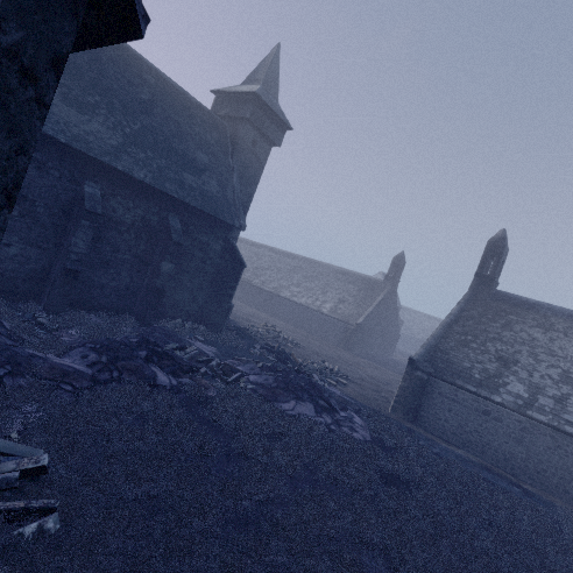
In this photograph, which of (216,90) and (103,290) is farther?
(216,90)

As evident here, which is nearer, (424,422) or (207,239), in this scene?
(424,422)

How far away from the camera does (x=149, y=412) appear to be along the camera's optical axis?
10.1m

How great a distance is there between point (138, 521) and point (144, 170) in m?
15.8

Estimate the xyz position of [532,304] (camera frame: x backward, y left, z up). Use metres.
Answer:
(-22.89, -15.49, -1.12)

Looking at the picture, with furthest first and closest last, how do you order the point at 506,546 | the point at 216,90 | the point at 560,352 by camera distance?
the point at 216,90 > the point at 560,352 > the point at 506,546

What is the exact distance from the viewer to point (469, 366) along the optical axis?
64.5ft

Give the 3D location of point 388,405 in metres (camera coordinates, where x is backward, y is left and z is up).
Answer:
(-21.77, -6.03, -7.02)

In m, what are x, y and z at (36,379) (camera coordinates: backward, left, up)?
(-9.50, 6.21, -2.30)

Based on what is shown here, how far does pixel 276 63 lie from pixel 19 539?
2862cm

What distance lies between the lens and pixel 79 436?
798 centimetres

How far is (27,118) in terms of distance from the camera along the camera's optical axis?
3.97m

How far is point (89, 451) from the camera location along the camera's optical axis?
24.9 ft

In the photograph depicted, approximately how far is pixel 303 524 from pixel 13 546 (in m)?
4.92

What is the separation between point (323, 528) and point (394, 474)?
18.2 ft

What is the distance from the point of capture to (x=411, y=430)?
18368 mm

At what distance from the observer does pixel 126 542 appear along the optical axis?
18.8 ft

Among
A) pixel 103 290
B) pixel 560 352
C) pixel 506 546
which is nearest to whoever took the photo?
pixel 506 546

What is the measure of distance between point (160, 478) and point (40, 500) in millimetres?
2371

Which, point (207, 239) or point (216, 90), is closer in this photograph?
point (207, 239)

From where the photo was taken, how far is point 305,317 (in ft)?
145

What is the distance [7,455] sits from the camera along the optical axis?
6576mm

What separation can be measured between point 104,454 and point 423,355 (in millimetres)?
17204
